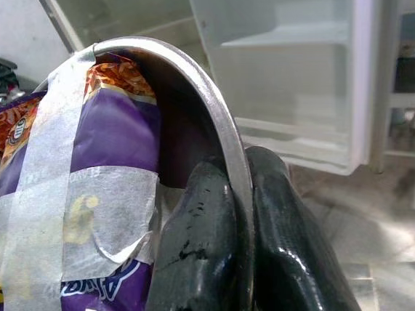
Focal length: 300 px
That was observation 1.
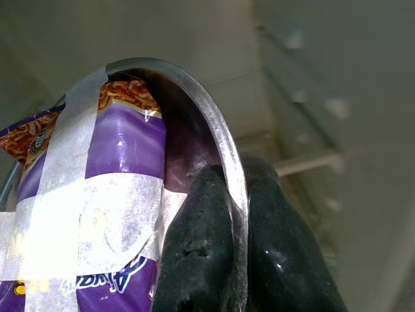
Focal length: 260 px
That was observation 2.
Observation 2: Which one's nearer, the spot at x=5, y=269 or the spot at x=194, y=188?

The spot at x=194, y=188, it seems.

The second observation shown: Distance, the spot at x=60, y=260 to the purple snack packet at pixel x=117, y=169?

4.0 cm

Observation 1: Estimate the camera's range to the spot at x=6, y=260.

Looks like 11.0 cm.

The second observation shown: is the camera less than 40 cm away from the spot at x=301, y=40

yes

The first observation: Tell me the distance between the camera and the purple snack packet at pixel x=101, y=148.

It's roughly 10.5 cm from the lens.

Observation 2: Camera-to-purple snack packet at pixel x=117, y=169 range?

About 10.5 cm from the camera.

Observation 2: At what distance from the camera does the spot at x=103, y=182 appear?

That's 10.4 cm.

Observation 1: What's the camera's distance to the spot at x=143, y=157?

Roughly 10.9 cm.

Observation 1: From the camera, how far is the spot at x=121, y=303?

Roughly 8.9 cm from the viewpoint.

